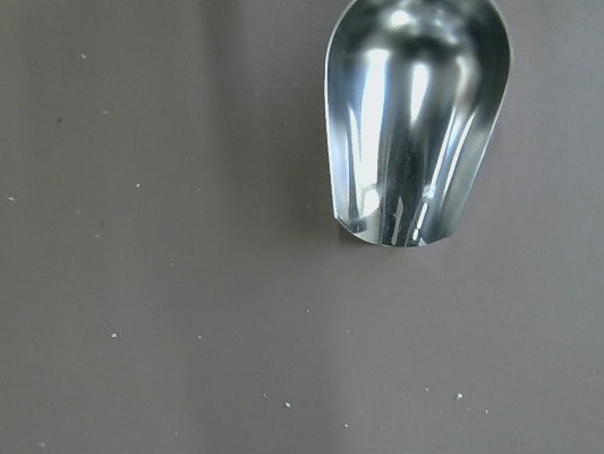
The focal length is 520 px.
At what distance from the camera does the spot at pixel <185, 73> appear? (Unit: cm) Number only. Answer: 33.3
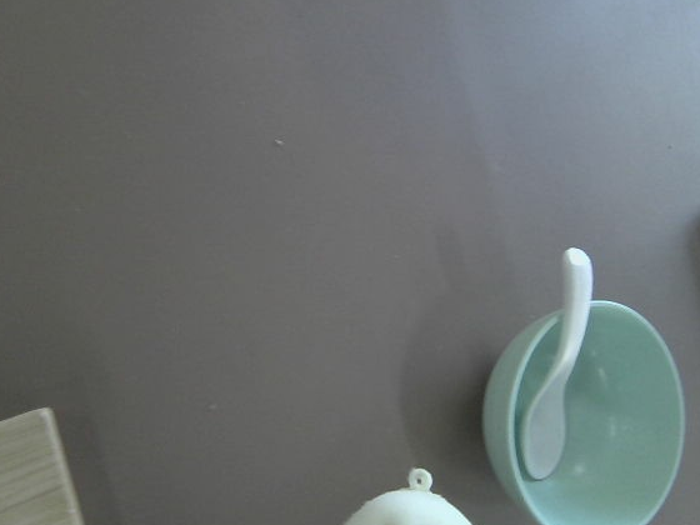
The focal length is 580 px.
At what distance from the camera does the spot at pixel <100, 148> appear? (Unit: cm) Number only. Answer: 28.4
